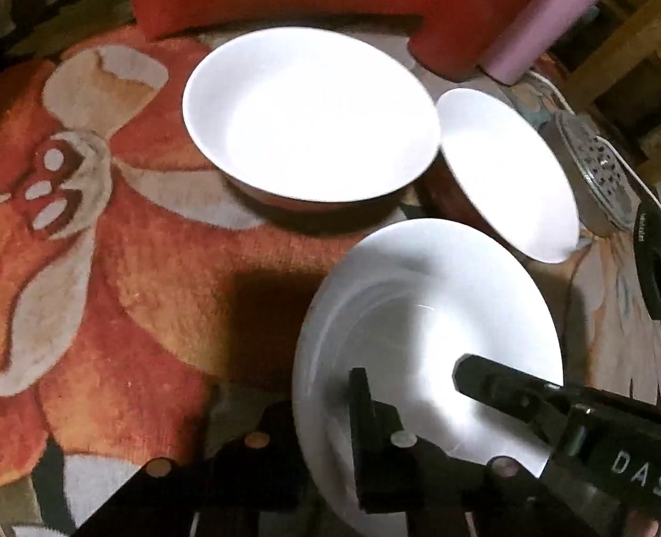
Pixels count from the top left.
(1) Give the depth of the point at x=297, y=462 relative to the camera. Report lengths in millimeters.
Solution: 72
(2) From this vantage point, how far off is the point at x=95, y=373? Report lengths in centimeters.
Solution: 10.5
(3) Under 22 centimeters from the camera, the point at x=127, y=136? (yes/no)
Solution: Yes.
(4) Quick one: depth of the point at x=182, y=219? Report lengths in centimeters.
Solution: 13.8
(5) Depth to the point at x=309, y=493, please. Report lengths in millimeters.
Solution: 115
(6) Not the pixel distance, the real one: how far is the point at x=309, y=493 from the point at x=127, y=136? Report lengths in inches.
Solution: 7.7
